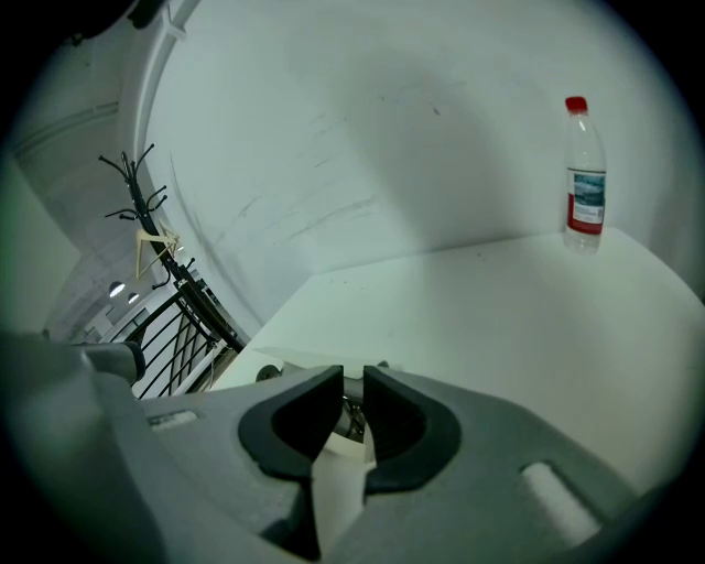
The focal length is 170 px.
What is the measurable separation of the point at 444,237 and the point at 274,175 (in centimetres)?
44.8

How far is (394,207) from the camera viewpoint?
1.063 feet

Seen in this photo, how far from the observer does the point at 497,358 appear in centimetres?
12.4

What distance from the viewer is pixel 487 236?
10.78 inches

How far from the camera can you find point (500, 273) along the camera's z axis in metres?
0.20

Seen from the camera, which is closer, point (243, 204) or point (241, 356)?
point (241, 356)

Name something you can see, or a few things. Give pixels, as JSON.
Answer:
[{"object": "case", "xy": [268, 372]}]

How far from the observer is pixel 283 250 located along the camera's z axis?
0.53 meters

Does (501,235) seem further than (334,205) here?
No

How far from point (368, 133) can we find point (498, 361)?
0.40 metres

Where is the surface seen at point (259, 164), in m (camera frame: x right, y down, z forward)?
(-0.260, -0.322, 0.378)

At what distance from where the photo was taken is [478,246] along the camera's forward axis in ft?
0.92

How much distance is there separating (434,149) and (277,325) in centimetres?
47.7

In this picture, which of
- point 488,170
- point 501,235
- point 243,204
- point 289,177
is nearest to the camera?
point 488,170

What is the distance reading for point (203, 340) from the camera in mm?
2164

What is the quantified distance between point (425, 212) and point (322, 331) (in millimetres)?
299

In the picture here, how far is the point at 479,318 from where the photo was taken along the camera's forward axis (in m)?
0.17

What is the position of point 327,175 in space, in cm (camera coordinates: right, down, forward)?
(-5.5, -23.3, 33.8)
